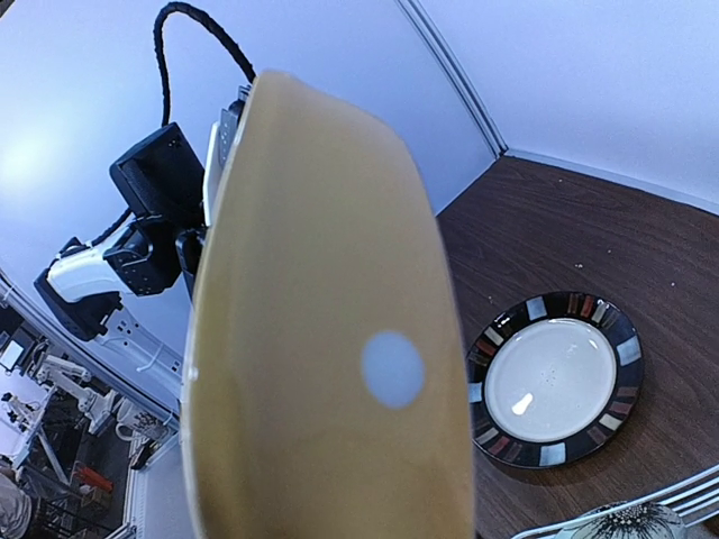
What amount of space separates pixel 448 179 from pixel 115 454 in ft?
12.672

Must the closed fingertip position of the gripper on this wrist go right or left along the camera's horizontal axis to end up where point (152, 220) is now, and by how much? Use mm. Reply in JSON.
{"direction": "left", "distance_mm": 179}

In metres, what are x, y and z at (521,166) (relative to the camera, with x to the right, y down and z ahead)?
(0.319, -0.205, 0.714)

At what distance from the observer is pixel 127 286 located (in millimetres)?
329

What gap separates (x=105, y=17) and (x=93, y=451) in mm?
4244

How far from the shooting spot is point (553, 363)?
39.6 cm

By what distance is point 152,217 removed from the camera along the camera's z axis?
10.99 inches

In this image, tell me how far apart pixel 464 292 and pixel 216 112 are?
536 millimetres

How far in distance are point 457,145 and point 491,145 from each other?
0.285ft

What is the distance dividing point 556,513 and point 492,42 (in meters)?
0.706

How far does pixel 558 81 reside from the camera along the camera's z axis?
0.514m

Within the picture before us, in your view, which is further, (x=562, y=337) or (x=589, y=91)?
(x=589, y=91)

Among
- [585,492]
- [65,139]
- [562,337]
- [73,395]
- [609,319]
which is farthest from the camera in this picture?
[73,395]

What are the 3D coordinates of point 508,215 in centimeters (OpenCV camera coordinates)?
(25.4, -9.3, 64.0)

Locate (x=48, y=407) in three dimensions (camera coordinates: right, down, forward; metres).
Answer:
(-3.427, 1.515, 2.942)

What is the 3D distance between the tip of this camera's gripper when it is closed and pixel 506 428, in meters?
0.345

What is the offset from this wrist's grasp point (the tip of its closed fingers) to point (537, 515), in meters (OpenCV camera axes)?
(0.170, 0.192, 0.204)

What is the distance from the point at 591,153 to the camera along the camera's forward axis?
569 millimetres

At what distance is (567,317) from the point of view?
1.363 feet

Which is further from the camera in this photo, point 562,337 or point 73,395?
point 73,395

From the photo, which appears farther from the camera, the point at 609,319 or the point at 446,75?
the point at 446,75

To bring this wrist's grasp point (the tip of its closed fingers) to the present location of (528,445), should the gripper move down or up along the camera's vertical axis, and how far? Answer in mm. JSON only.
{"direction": "down", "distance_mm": 131}

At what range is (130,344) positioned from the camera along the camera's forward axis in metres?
0.480

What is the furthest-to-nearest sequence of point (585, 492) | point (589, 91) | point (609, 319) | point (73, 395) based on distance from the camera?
1. point (73, 395)
2. point (589, 91)
3. point (609, 319)
4. point (585, 492)

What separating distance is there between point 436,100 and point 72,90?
73.5 centimetres

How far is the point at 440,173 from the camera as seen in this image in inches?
32.36

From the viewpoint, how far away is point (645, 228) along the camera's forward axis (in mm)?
431
